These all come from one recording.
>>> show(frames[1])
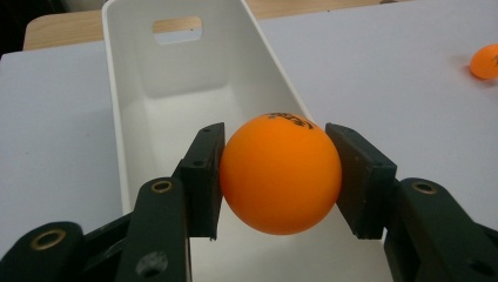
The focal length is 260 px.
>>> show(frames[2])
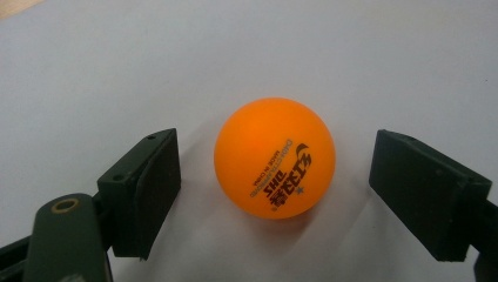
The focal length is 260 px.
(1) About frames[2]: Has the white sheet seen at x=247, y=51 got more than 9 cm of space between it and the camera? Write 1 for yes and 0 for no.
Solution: 1
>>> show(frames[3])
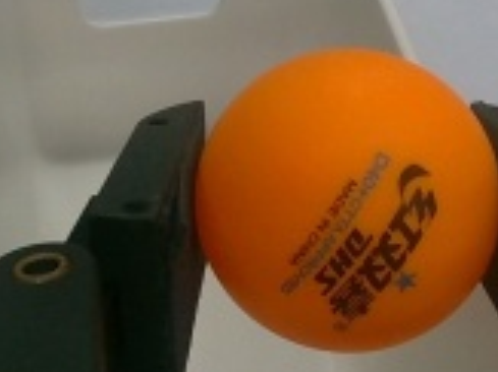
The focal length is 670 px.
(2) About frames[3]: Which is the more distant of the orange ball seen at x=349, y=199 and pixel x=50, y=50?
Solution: pixel x=50, y=50
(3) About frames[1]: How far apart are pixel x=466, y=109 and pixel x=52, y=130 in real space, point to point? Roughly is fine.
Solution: 43 cm
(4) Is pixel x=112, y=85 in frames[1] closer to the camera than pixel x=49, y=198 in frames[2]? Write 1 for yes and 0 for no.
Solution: 0
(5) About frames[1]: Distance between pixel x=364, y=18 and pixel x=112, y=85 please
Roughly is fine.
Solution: 37 cm
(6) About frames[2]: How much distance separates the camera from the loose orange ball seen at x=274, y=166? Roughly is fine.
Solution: 7 cm
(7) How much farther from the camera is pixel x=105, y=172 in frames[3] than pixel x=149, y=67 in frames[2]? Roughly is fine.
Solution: 10 cm
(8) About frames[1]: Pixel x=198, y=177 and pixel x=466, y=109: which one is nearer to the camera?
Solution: pixel x=198, y=177
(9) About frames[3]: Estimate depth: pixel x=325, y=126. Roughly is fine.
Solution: 8 cm
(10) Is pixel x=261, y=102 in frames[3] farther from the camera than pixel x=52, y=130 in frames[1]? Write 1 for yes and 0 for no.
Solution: 0
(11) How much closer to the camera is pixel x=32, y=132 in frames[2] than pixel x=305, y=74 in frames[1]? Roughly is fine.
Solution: 19 cm
